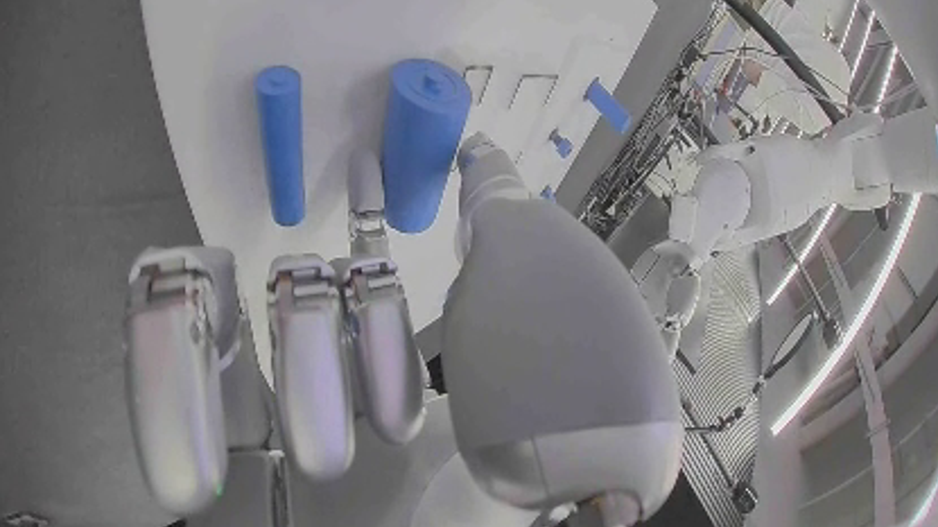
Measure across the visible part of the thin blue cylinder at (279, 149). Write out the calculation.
Real span ~ 4.9 cm
Endpoints: (277, 66), (281, 224)
Span in the image = sqrt((281 - 277)**2 + (224 - 66)**2) = 158 px
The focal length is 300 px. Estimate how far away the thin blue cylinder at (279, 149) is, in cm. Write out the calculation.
Distance from the camera = focal length * real span / span in the image = 300 * 4.9 / 158 = 9.3 cm
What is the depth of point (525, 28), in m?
0.150
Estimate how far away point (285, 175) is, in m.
0.098
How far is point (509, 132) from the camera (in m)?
0.206
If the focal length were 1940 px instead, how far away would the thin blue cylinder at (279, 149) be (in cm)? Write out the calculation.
Distance from the camera = focal length * real span / span in the image = 1940 * 4.9 / 158 = 60.2 cm
